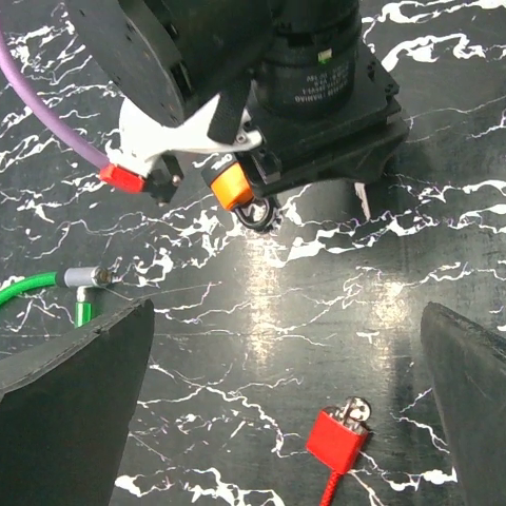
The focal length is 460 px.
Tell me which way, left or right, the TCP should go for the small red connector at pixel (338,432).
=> right
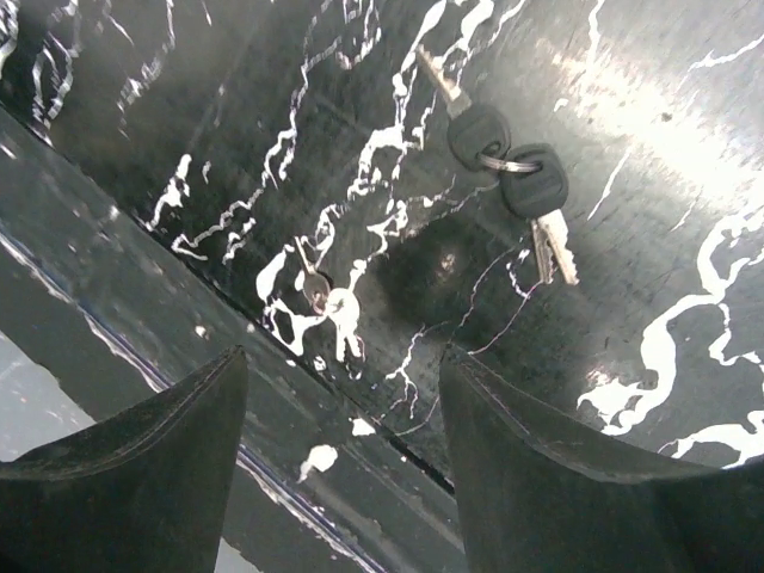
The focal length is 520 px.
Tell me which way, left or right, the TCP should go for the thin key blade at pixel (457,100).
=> right
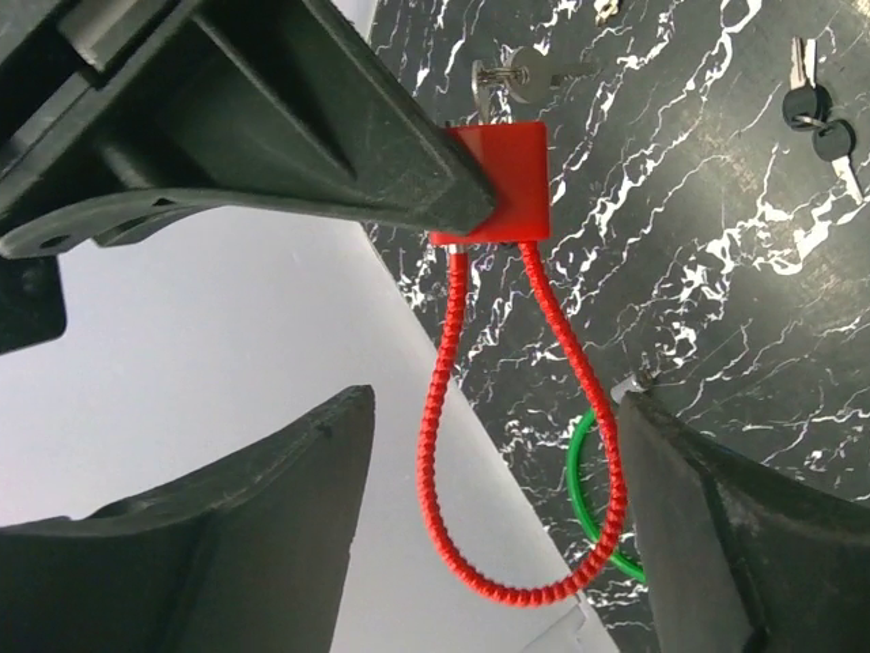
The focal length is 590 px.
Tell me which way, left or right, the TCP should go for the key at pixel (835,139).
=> right
